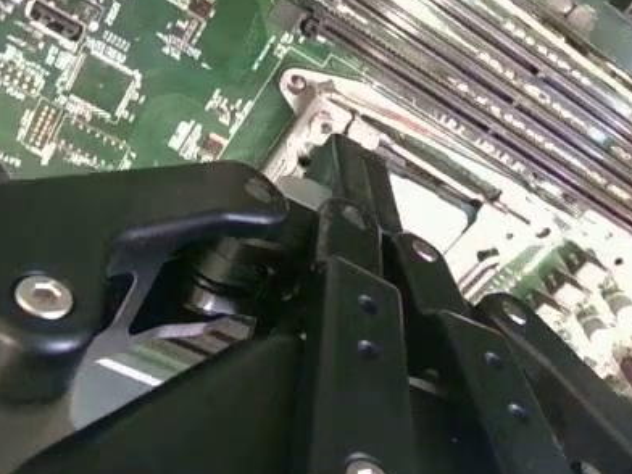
1. Camera-to-pixel <510, 255> range, in metres?
0.212
2. camera to pixel <582, 337> distance pls
Answer in metres.
0.238
3. please estimate depth for pixel <41, 292>
Answer in metres.
0.071
4. Depth order question: does pixel <600, 129> come after pixel <263, 212> going away from the camera? Return a boolean.
true
5. What is the direct line distance between pixel <510, 255> and pixel <582, 337>, in metres?
0.053
6. Could you estimate how far pixel <21, 252> is from the camera, in metres?
0.074
7. What depth does the camera see pixel <36, 332> at, in metres?
0.066
